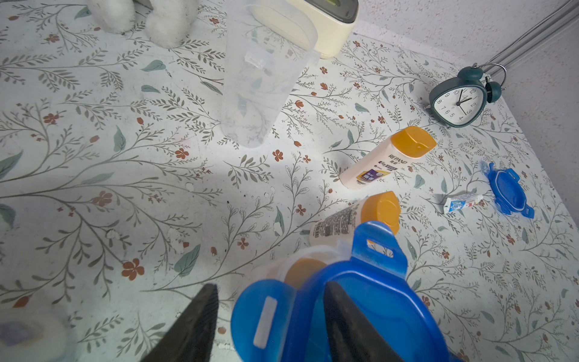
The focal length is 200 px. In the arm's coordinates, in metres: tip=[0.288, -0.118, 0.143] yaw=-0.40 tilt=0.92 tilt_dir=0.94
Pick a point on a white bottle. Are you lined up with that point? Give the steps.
White bottle: pixel (401, 150)
Going straight down, the gripper lands at: (275, 293)
Offset right in the picture ≈ 0.152 m
Offset up in the picture ≈ 0.121 m
Picture right, in the arm's axes = (cos(yaw), sin(yaw)) = (cos(-0.40), sin(-0.40)) = (0.921, -0.389)
Picture up, in the arm's axes = (-sin(yaw), cos(yaw)) = (0.389, 0.921)
Move = offset right × picture right + offset up × picture up = 0.152 × (0.921, -0.389) + 0.121 × (0.389, 0.921) = (0.187, 0.052) m
Target = tip + move = (0.288, -0.118) + (0.187, 0.052) = (0.475, -0.066) m
Length of the move = √(0.187² + 0.052²) = 0.194 m
Lined up (within 0.02 m)? 0.194 ≥ 0.02, so no
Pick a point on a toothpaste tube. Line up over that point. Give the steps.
Toothpaste tube: pixel (455, 202)
Going straight down, the gripper lands at: (275, 293)
Offset right in the picture ≈ 0.347 m
Offset up in the picture ≈ 0.108 m
Picture right, in the arm's axes = (cos(yaw), sin(yaw)) = (cos(-0.40), sin(-0.40)) = (0.921, -0.389)
Picture up, in the arm's axes = (-sin(yaw), cos(yaw)) = (0.389, 0.921)
Move = offset right × picture right + offset up × picture up = 0.347 × (0.921, -0.389) + 0.108 × (0.389, 0.921) = (0.362, -0.036) m
Target = tip + move = (0.288, -0.118) + (0.362, -0.036) = (0.650, -0.154) m
Length of the move = √(0.362² + (-0.036)²) = 0.364 m
Already lined up (within 0.02 m)? 0.364 ≥ 0.02, so no
